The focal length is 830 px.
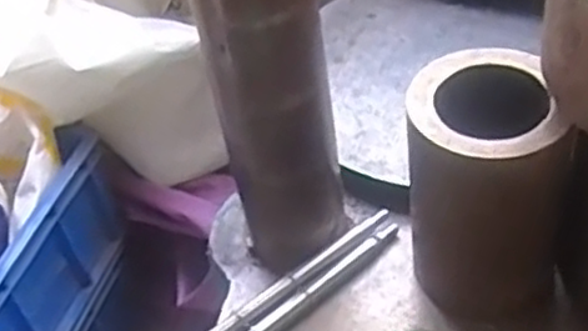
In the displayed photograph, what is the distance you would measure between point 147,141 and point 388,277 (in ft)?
1.545

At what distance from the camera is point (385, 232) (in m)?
0.529

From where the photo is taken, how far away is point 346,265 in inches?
20.12

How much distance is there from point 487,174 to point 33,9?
0.571m

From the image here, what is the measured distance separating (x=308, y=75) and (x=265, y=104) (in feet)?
0.092

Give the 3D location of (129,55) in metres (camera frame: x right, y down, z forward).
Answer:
(-0.164, -0.110, 0.851)

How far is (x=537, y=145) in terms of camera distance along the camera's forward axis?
15.56 inches

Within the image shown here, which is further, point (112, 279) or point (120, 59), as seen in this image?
point (112, 279)

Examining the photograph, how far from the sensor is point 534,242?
0.448m

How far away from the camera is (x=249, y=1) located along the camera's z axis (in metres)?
0.399

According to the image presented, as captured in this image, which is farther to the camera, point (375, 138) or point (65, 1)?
point (65, 1)

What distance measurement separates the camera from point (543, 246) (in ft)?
1.503

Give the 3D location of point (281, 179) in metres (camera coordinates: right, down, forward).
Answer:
(-0.007, 0.008, 0.484)

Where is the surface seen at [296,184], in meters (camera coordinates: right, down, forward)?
(0.002, 0.011, 0.490)

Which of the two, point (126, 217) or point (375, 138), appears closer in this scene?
point (375, 138)

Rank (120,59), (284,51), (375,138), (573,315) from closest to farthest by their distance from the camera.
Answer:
(284,51)
(573,315)
(375,138)
(120,59)

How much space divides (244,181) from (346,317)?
10.3 cm

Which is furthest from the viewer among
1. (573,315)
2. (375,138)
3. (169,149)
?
(169,149)

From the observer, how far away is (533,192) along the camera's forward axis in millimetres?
414

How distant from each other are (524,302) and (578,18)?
7.60 inches

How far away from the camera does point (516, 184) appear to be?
0.404 m

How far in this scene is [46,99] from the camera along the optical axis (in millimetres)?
859
